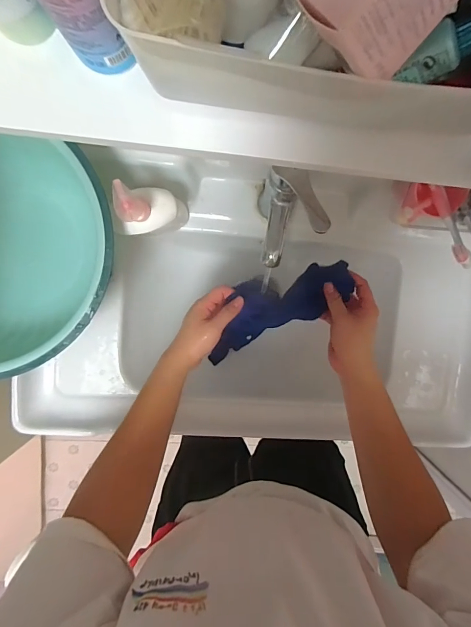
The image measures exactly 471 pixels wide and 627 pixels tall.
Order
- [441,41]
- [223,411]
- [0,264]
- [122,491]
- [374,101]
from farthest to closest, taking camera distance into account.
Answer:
[223,411] → [0,264] → [122,491] → [374,101] → [441,41]

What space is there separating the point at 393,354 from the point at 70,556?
0.569 metres

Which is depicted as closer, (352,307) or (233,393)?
(352,307)

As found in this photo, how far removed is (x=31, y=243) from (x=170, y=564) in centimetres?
48.2

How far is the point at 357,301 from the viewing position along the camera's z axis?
0.489 metres

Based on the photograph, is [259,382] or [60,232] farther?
[259,382]

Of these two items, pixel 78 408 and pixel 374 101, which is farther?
pixel 78 408

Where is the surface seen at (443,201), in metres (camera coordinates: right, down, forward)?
(0.293, -0.157, 0.473)

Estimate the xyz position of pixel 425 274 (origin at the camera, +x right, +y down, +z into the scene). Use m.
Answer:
(0.363, -0.074, 0.646)

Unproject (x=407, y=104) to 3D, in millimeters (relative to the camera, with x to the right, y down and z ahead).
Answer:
(139, -168, 274)

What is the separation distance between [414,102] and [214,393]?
577mm

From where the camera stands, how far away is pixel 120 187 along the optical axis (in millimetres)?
423

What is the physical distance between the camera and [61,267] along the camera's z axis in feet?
1.913

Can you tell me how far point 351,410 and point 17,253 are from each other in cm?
54.2

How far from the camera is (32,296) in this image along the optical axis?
57.3 cm

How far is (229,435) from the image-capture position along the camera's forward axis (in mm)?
715

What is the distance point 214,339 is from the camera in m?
0.499

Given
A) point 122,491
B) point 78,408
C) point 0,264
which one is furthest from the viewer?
point 78,408

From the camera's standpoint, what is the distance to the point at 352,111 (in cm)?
29.5

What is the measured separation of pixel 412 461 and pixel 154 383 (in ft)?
1.128

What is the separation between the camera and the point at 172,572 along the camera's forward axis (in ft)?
1.037

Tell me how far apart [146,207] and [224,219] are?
172 millimetres

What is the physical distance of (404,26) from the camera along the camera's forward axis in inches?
6.11
